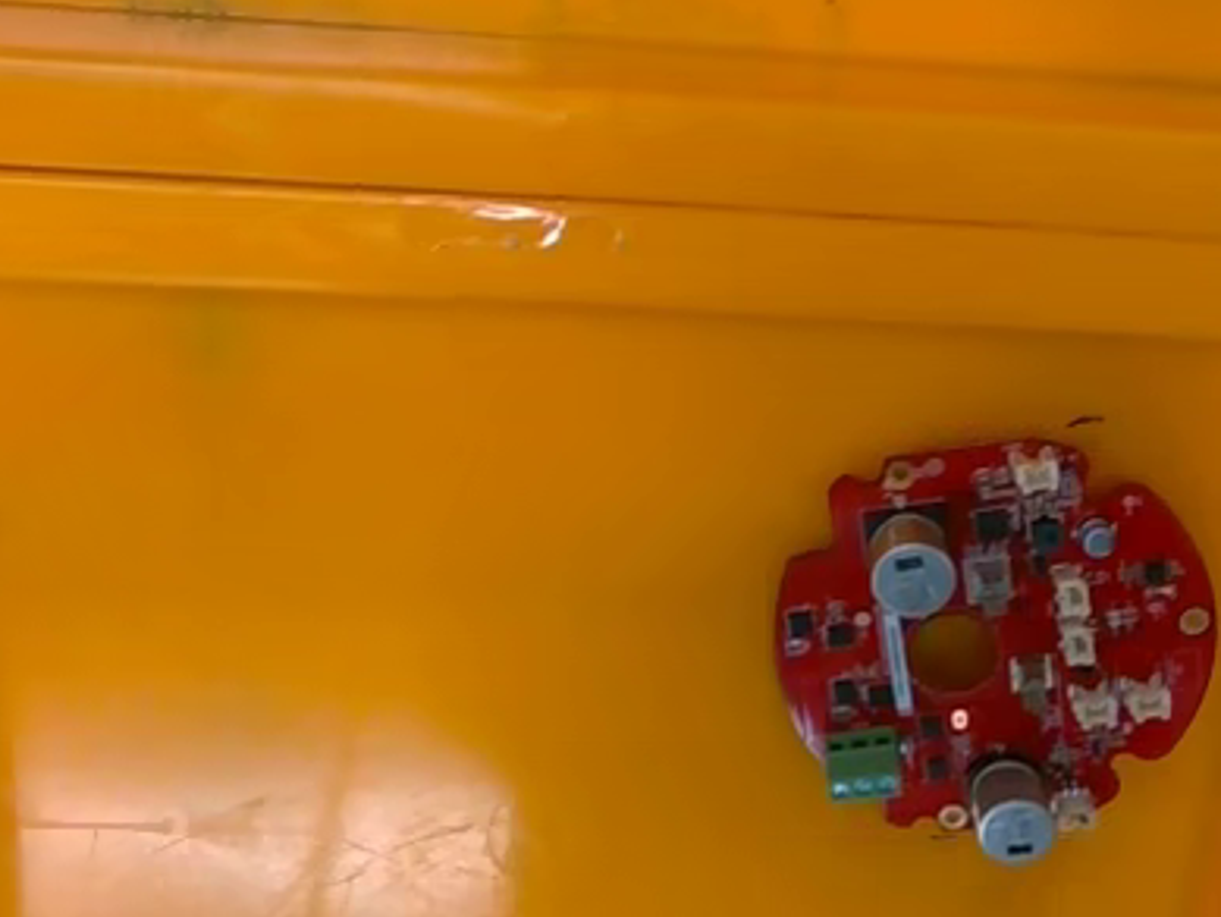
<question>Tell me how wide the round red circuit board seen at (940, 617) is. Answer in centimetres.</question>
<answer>Around 9.1 centimetres across.</answer>
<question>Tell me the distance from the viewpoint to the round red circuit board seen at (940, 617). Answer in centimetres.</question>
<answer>Around 26.2 centimetres.</answer>
